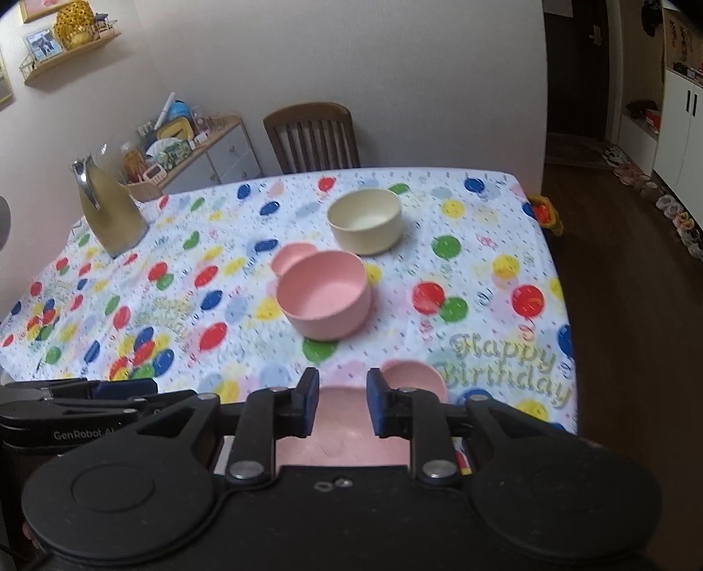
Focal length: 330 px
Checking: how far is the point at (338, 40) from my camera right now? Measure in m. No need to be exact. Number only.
0.91
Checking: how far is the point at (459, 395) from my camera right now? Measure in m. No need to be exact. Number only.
0.30
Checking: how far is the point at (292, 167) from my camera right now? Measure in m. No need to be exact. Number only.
1.37
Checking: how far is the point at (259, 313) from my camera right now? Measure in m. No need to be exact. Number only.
0.43
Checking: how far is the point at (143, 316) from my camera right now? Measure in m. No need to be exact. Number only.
0.50
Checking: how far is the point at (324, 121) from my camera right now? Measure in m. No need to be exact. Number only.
1.14
